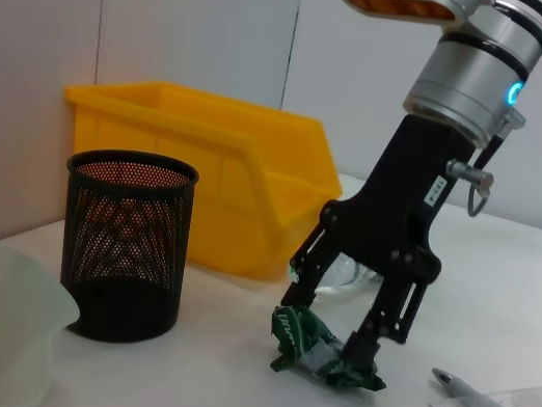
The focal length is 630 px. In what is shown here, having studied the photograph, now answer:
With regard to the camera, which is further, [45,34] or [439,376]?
[45,34]

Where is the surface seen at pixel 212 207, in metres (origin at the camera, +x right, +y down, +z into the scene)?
(-0.047, 0.003, 0.503)

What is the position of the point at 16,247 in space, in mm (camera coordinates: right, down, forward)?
(-203, 35, 506)

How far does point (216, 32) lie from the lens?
2.361 feet

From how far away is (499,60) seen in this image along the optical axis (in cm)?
35.1

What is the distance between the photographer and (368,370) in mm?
382

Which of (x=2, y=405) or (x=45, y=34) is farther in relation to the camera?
(x=45, y=34)

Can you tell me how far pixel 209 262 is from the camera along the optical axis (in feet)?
1.712

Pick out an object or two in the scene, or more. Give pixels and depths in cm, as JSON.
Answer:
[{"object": "yellow bin", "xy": [212, 162], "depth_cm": 49.1}]

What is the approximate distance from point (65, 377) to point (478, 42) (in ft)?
0.974

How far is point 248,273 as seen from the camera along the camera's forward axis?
52.2 cm

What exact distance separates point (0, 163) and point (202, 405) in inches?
10.47

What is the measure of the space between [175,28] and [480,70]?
38.1 centimetres

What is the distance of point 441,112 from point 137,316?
0.222 meters

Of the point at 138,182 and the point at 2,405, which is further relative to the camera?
the point at 138,182

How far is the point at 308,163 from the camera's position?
1.940ft

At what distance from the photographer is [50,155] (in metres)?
0.541

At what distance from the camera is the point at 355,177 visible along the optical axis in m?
0.911
